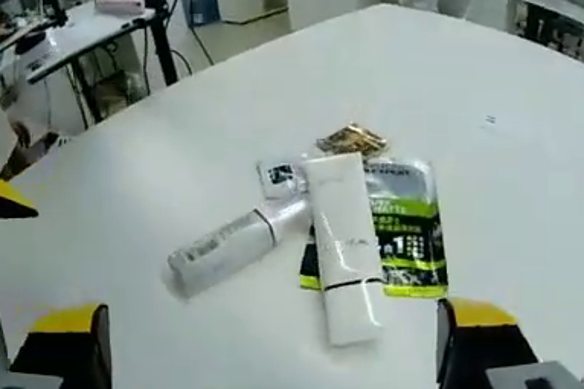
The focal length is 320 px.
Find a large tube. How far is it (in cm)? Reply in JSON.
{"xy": [345, 240], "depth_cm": 22.9}
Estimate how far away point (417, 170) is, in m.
0.314
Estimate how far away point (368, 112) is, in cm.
41.7
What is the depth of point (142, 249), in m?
0.278
